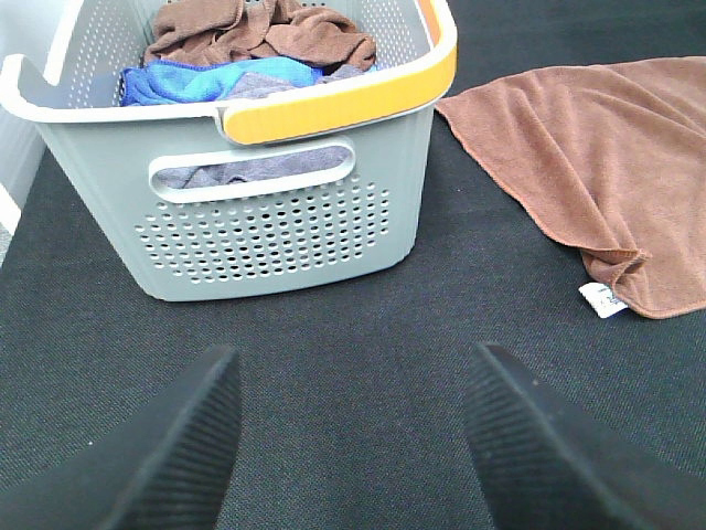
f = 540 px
In the gripper frame, how far must I translate up or down so I'm aligned with the grey cloth @ 270,83?
=> up 32 mm
The grey cloth @ 270,83, left or right of the fingertips, and how much?
=> left 64 mm
How far should the hand move laterally to line up with the blue cloth @ 204,81?
=> left 119 mm
If the hand keeps moving straight where it points, how far until the fingertips are level with the grey cloth @ 270,83?
=> 390 mm
